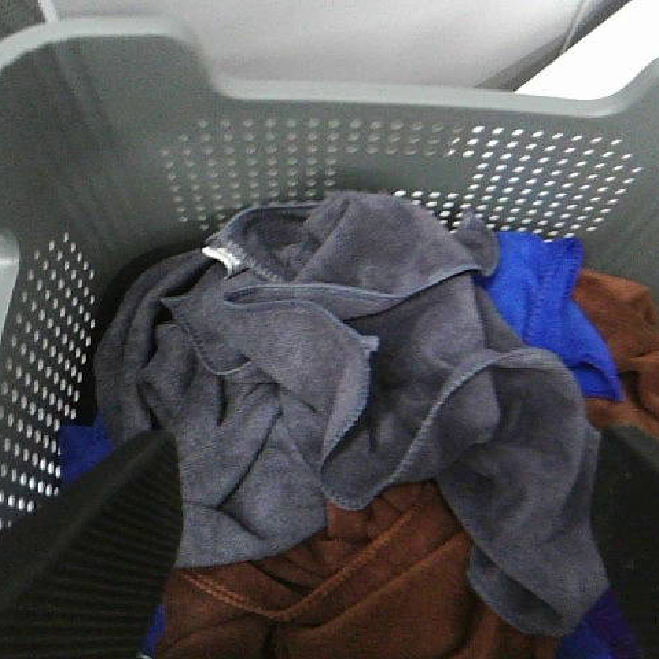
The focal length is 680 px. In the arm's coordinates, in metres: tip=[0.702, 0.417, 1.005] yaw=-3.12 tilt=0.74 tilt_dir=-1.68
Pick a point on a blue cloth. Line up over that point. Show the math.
Blue cloth: at (540, 294)
Where the gripper would land: (321, 527)
Error right in the picture ≈ 0.118 m
Error up in the picture ≈ 0.125 m
Picture right, in the arm's axes = (cos(yaw), sin(yaw)) = (cos(-3.12), sin(-3.12)) = (-1.000, -0.022)
Picture up, in the arm's axes = (-sin(yaw), cos(yaw)) = (0.022, -1.000)
Move = error right × picture right + error up × picture up = 0.118 × (-1.000, -0.022) + 0.125 × (0.022, -1.000) = (-0.115, -0.128) m
New position = tip + move = (0.702, 0.417) + (-0.115, -0.128) = (0.587, 0.289) m
Distance to move = √((-0.115)² + (-0.128)²) = 0.172 m
Lined up to begin with (within 0.02 m)? 0.172 ≥ 0.02, so no
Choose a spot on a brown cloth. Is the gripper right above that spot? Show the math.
Brown cloth: at (363, 578)
Where the gripper would land: (321, 527)
Error right in the picture ≈ 0.019 m
Error up in the picture ≈ -0.021 m
Picture right, in the arm's axes = (cos(yaw), sin(yaw)) = (cos(-3.12), sin(-3.12)) = (-1.000, -0.022)
Picture up, in the arm's axes = (-sin(yaw), cos(yaw)) = (0.022, -1.000)
Move = error right × picture right + error up × picture up = 0.019 × (-1.000, -0.022) + (-0.021) × (0.022, -1.000) = (-0.019, 0.021) m
New position = tip + move = (0.702, 0.417) + (-0.019, 0.021) = (0.683, 0.438) m
Distance to move = √((-0.019)² + 0.021²) = 0.028 m
Lined up (within 0.02 m)? 0.028 ≥ 0.02, so no
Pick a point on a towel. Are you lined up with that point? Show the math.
Towel: at (363, 398)
Where the gripper would land: (321, 527)
Error right in the picture ≈ 0.012 m
Error up in the picture ≈ 0.048 m
Picture right, in the arm's axes = (cos(yaw), sin(yaw)) = (cos(-3.12), sin(-3.12)) = (-1.000, -0.022)
Picture up, in the arm's axes = (-sin(yaw), cos(yaw)) = (0.022, -1.000)
Move = error right × picture right + error up × picture up = 0.012 × (-1.000, -0.022) + 0.048 × (0.022, -1.000) = (-0.011, -0.048) m
New position = tip + move = (0.702, 0.417) + (-0.011, -0.048) = (0.691, 0.369) m
Distance to move = √((-0.011)² + (-0.048)²) = 0.049 m
Lined up (within 0.02 m)? 0.049 ≥ 0.02, so no
